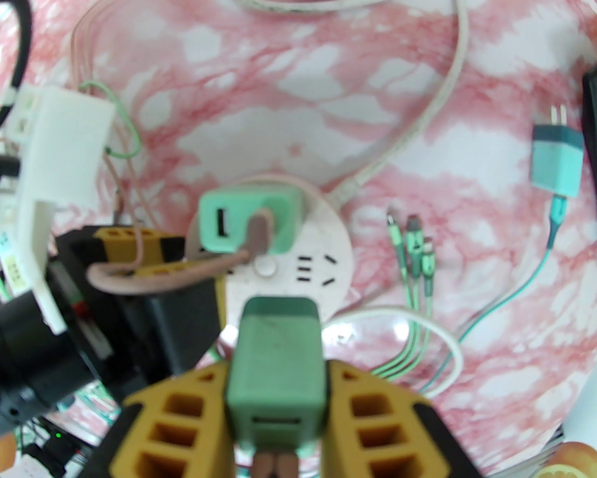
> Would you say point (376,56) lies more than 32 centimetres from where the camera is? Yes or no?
No.
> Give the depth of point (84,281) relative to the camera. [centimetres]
11 centimetres.
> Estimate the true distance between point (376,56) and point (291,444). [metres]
0.20 metres.
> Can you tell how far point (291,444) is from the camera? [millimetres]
69 millimetres.
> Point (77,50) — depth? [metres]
0.19 metres.
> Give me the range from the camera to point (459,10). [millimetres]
144 millimetres.
